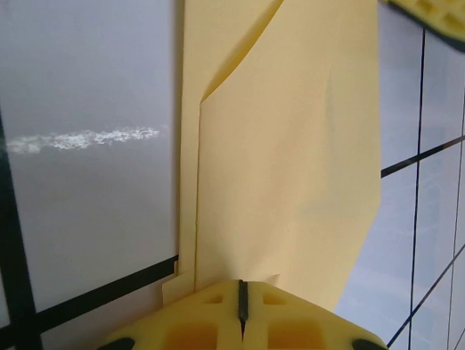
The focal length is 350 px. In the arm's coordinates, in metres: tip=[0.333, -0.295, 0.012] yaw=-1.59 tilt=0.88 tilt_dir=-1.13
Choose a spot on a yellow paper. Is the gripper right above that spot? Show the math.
Yellow paper: at (285, 132)
Going straight down, the gripper lands at: (231, 294)
Offset right in the image ≈ 0.021 m
Offset up in the image ≈ 0.043 m
Image right, in the arm's axes = (cos(yaw), sin(yaw)) = (cos(-1.59), sin(-1.59)) = (-0.019, -1.000)
Image up, in the arm's axes = (-sin(yaw), cos(yaw)) = (1.000, -0.019)
Move = offset right × image right + offset up × image up = 0.021 × (-0.019, -1.000) + 0.043 × (1.000, -0.019) = (0.043, -0.022) m
New position = tip + move = (0.333, -0.295) + (0.043, -0.022) = (0.376, -0.317) m
Length of the move = √(0.043² + (-0.022)²) = 0.048 m
Lined up (within 0.02 m)? 0.048 ≥ 0.02, so no
